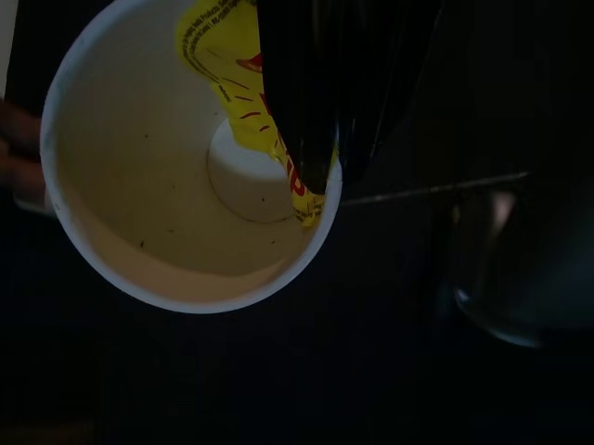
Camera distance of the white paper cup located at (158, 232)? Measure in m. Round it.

0.14 metres

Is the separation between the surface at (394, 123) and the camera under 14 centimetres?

yes

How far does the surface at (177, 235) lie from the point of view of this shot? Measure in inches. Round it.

6 inches

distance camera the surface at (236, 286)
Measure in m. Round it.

0.12 metres

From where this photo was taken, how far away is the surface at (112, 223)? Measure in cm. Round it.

12 centimetres

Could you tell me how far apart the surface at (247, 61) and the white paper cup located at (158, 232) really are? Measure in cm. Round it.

7 centimetres

